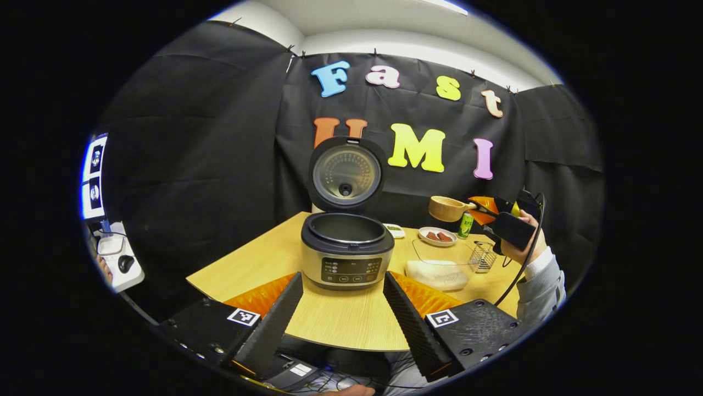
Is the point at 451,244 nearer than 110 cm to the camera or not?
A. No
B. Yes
B.

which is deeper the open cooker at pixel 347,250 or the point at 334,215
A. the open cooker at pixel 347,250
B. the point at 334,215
B.

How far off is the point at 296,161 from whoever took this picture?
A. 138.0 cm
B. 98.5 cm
B.

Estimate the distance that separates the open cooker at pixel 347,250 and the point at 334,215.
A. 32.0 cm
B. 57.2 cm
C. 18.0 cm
C.

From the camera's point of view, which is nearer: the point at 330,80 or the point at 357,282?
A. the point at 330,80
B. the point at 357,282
B.

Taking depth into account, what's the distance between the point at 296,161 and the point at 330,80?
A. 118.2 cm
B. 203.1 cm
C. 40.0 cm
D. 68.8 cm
D.

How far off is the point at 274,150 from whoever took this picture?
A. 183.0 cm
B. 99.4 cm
B.

